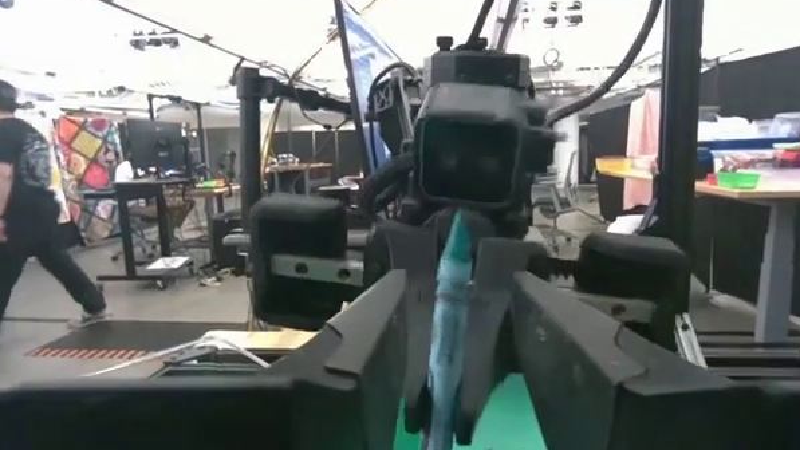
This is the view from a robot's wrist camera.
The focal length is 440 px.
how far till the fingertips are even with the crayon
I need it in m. 0.009
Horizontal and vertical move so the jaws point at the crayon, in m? left: 0.002, down: 0.009
